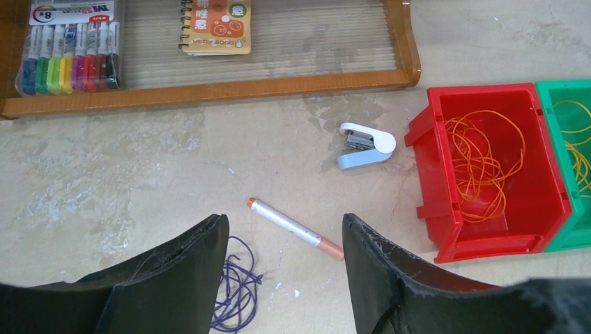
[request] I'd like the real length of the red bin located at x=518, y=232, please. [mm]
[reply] Around 182 mm.
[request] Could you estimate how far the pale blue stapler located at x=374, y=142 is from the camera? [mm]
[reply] Around 347 mm.
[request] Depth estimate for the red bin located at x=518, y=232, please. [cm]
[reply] Around 34.1 cm.
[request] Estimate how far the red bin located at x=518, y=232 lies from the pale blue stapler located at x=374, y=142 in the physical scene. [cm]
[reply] Around 19.5 cm.
